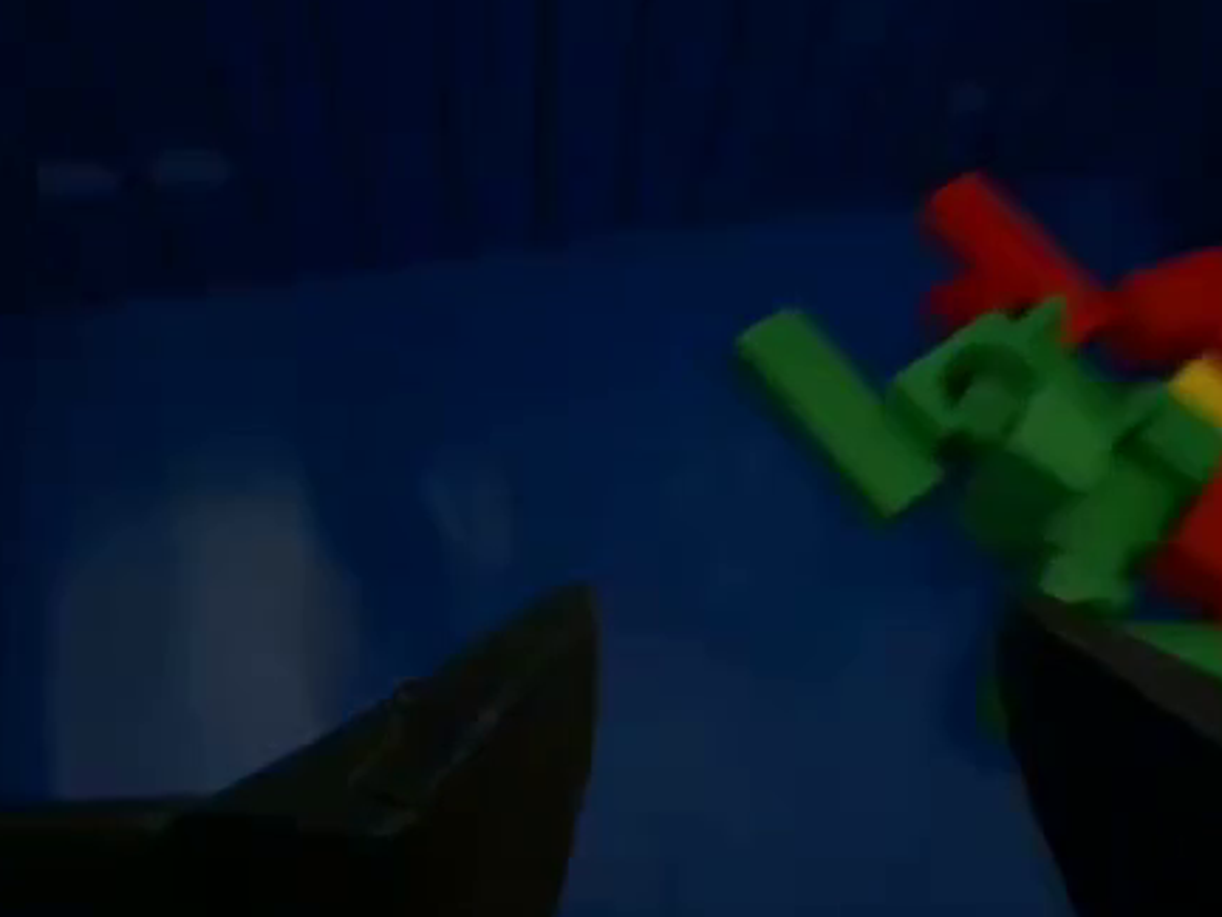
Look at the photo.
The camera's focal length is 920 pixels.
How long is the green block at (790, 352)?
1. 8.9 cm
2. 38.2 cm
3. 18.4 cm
1
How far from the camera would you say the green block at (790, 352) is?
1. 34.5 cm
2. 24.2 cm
1
